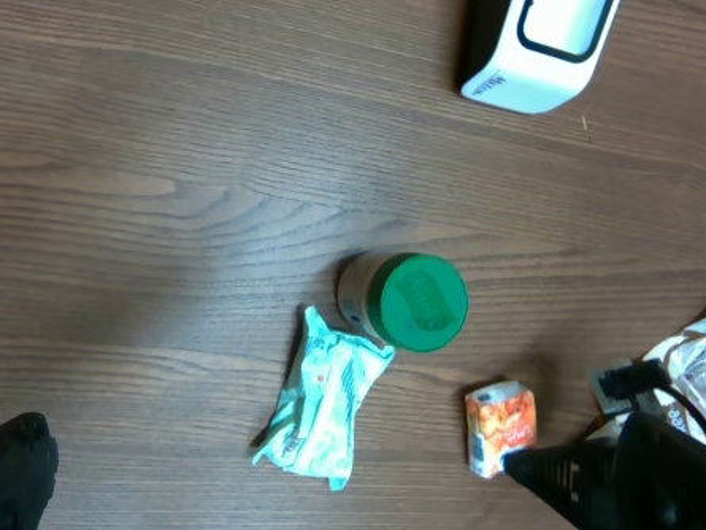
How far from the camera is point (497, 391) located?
45.2 cm

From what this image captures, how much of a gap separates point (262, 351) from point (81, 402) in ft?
0.436

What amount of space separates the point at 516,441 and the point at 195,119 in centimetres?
37.0

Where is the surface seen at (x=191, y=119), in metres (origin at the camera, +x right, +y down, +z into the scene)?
(-0.119, -0.106, 0.367)

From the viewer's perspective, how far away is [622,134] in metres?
0.512

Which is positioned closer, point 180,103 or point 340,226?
point 180,103

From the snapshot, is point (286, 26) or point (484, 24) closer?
point (286, 26)

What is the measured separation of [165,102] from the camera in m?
0.360

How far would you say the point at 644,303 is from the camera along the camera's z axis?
20.84 inches

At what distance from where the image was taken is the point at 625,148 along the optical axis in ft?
1.686

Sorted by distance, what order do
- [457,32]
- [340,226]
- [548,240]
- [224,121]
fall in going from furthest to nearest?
1. [548,240]
2. [457,32]
3. [340,226]
4. [224,121]

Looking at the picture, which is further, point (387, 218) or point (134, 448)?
point (387, 218)

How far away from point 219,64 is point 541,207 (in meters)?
0.305

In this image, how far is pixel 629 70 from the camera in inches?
20.15

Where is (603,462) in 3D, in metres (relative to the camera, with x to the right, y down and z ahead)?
(0.180, 0.143, 0.388)

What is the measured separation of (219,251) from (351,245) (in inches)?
4.13

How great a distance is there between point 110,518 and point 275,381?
153mm

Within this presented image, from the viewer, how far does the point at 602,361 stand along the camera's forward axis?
51.2cm

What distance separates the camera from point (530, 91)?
16.56 inches

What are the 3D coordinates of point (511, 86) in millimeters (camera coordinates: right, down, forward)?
(124, -141, 418)

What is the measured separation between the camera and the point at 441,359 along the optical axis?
450 millimetres

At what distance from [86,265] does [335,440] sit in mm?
221

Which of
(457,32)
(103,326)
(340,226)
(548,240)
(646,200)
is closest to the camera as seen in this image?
(103,326)
